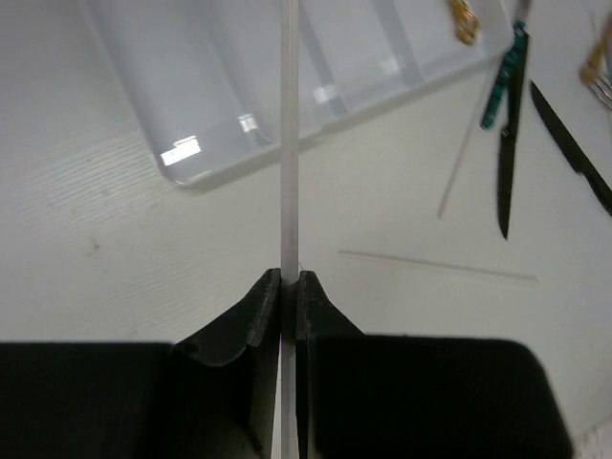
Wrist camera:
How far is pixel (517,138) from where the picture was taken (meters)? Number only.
0.398

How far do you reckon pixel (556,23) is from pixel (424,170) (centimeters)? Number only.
22.3

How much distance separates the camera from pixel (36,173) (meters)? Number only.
0.312

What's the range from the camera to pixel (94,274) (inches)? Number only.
12.8

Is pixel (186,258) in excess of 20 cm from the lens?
yes

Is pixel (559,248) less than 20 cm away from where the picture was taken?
no

